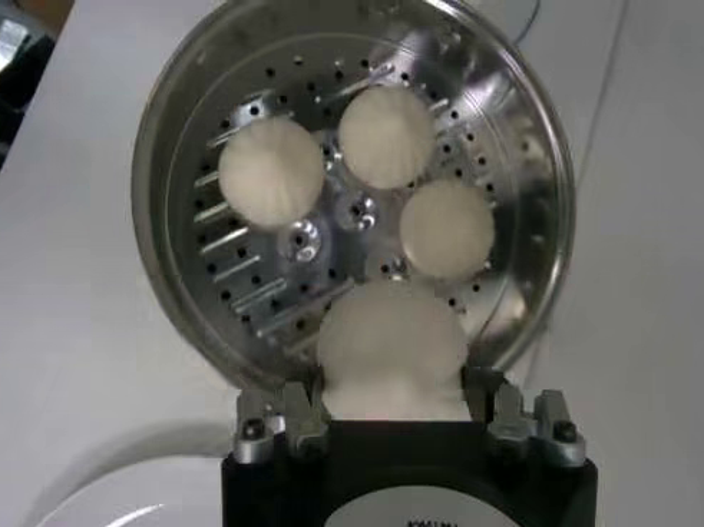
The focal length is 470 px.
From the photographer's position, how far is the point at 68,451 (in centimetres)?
45.6

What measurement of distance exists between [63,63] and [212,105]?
24.1cm

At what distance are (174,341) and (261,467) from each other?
368 mm

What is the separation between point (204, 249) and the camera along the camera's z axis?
0.35 metres

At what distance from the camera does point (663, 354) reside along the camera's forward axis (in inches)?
22.95

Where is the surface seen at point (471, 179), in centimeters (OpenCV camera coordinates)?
(10.2, -7.1, 39.7)

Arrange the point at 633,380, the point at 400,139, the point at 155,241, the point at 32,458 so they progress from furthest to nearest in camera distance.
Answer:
the point at 633,380
the point at 32,458
the point at 400,139
the point at 155,241

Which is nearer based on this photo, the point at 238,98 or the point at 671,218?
the point at 238,98

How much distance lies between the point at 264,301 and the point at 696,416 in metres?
0.59

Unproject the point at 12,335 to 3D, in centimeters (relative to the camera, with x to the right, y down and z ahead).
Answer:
(-32.2, 6.9, 45.5)

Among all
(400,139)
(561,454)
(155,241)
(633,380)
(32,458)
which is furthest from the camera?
(633,380)

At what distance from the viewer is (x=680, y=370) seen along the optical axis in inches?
23.07

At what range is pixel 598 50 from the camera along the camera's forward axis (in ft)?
1.96

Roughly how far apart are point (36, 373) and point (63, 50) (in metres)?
0.32

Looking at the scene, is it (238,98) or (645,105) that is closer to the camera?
(238,98)

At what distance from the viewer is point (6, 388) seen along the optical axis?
45.1 centimetres

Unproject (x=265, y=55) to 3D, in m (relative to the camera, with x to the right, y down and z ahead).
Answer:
(-0.066, -0.162, 0.366)

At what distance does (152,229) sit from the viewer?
28.4cm

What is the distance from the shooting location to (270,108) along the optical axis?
14.40 inches

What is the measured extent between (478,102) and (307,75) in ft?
0.47

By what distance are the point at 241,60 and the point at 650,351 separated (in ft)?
1.90

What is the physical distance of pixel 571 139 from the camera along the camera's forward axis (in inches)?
22.82
